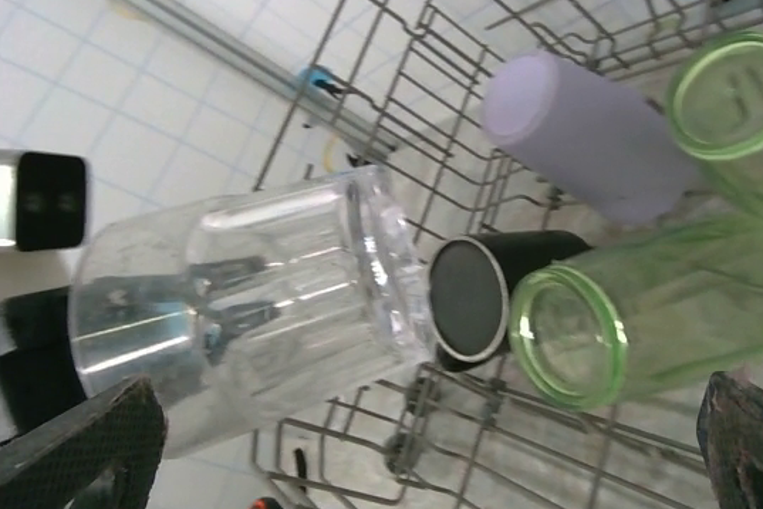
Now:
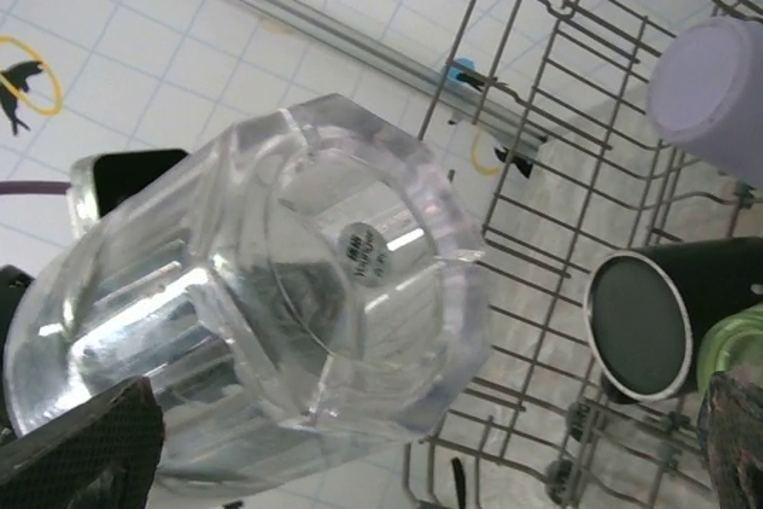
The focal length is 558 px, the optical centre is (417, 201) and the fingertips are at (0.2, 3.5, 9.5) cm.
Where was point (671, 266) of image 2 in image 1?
[495, 248]
